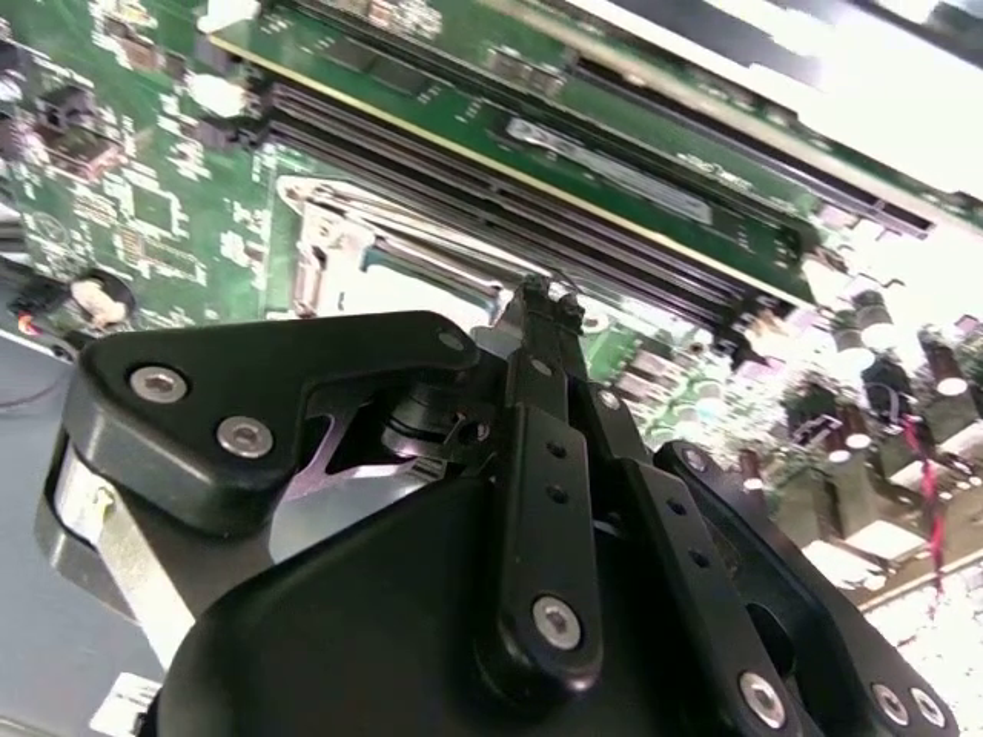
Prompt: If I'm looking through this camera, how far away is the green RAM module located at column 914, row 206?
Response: About 5.1 inches.

